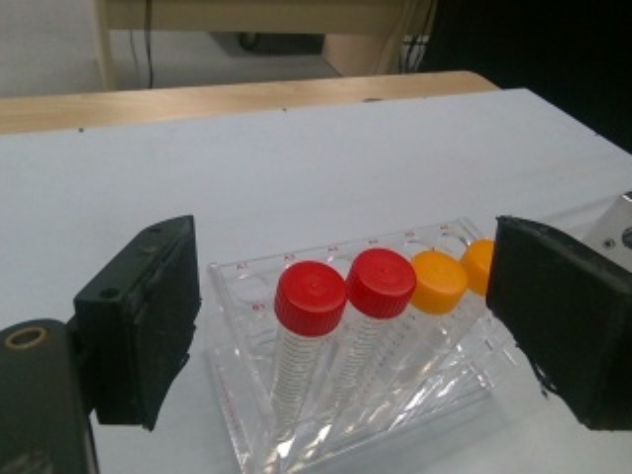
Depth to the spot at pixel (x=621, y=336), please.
About 2.7 inches
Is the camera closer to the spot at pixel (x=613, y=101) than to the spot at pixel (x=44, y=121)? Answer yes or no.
No
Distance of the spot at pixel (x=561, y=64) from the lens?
About 43.1 inches
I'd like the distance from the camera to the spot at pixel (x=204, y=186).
About 13.4 inches
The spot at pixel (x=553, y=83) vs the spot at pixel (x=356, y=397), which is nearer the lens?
The spot at pixel (x=356, y=397)
